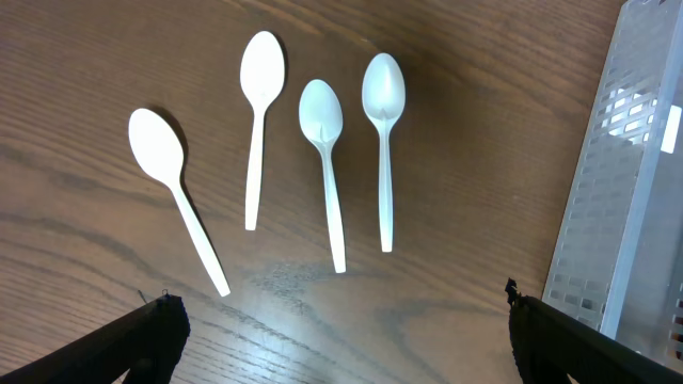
Question: What's the along-axis gap between the gripper tips and the white plastic utensil seen at <261, 73>? Give it in cm. Answer in a sentence.
Answer: The fingertips would draw even with the white plastic utensil seen at <261, 73> after a forward move of 24.1 cm.

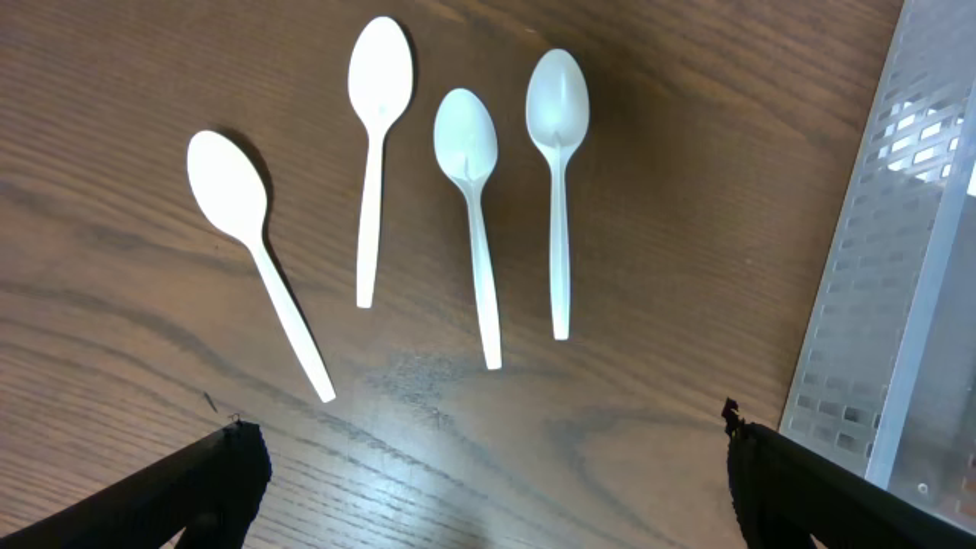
Question: What's the along-axis gap between the gripper tips and the spoon seen at <224, 180>? Give it in cm. Answer in a sentence.
Answer: The fingertips would draw even with the spoon seen at <224, 180> after a forward move of 20.6 cm.

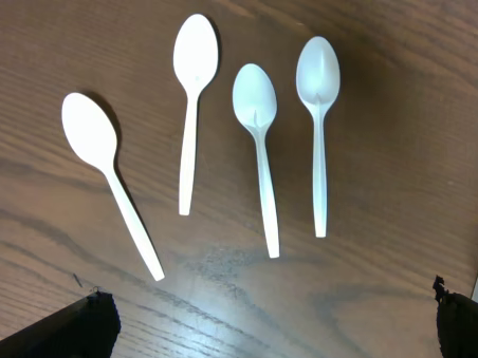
Question: What's the along-axis gap between the gripper tips and the spoon seen at <88, 127>? Give it in cm. Answer in a sentence.
Answer: The fingertips would draw even with the spoon seen at <88, 127> after a forward move of 20.6 cm.

